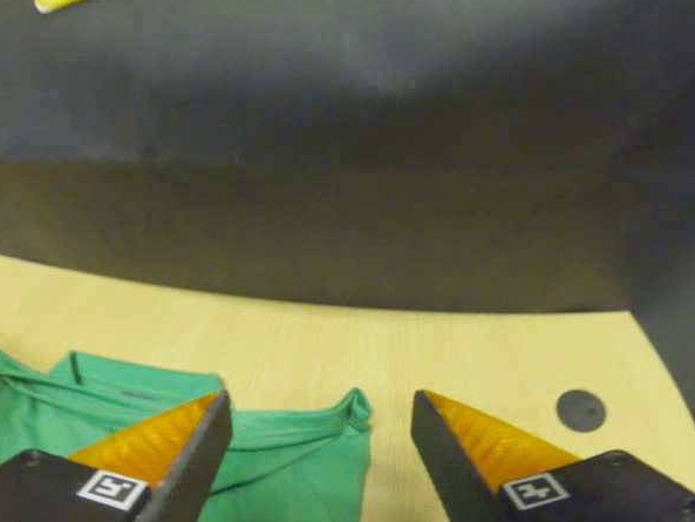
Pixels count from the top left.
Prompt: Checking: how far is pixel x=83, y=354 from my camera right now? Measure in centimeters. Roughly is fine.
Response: 27 cm

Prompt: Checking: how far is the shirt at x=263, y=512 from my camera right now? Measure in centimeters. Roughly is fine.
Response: 18 cm

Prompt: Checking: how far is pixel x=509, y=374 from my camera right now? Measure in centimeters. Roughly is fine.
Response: 30 cm

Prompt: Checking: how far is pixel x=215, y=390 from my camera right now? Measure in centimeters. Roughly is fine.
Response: 27 cm

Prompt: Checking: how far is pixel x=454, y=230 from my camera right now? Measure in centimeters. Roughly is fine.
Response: 28 cm

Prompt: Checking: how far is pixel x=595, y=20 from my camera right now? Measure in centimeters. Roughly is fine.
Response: 15 cm

